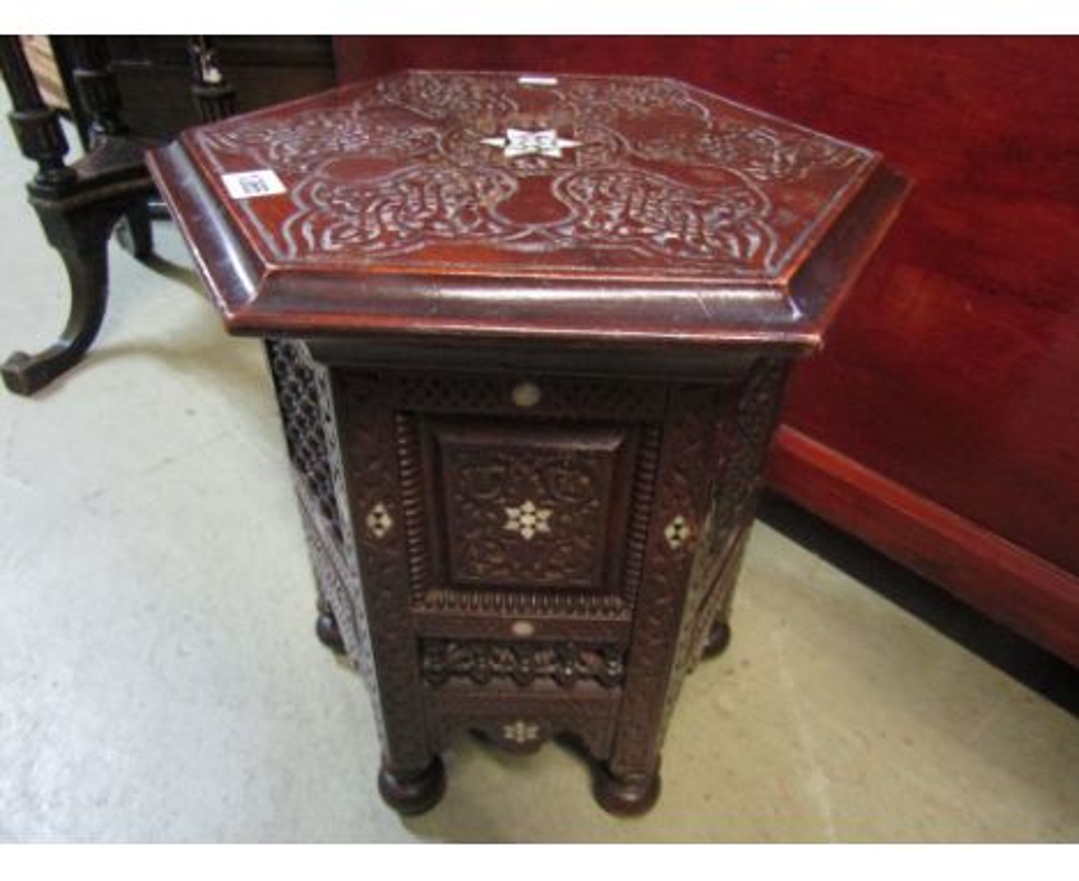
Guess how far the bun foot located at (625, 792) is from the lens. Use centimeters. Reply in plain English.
The depth of the bun foot located at (625, 792) is 62.3 centimeters.
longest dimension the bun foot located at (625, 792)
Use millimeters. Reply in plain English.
Based on the photo, the length of the bun foot located at (625, 792) is estimated at 40 millimeters.
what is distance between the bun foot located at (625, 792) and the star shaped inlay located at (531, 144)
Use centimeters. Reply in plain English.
The direct distance between the bun foot located at (625, 792) and the star shaped inlay located at (531, 144) works out to 38.0 centimeters.
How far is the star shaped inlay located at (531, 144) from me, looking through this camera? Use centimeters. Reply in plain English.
The estimated depth of the star shaped inlay located at (531, 144) from the camera is 52.8 centimeters.
